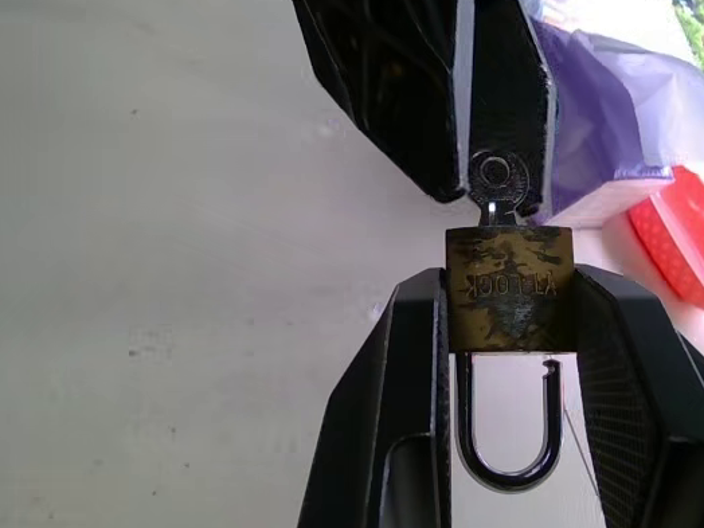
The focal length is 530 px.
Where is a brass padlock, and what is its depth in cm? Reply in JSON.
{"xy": [508, 272], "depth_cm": 9.4}
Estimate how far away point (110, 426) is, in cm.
14.7
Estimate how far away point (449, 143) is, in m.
0.091
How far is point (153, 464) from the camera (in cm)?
14.8
